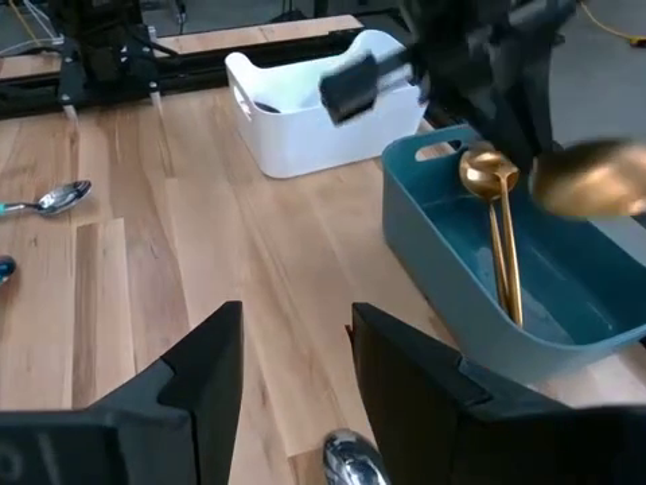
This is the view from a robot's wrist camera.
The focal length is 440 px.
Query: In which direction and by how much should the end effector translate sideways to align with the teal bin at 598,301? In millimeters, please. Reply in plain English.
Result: I need to move sideways to line up with the teal bin at 598,301, and the move is 248 mm right.
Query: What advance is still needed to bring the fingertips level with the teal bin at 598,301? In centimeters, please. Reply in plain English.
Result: Looking down the gripper's axis, the fingertips are behind the teal bin at 598,301 by 20.0 cm.
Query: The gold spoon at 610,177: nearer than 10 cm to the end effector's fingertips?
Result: No
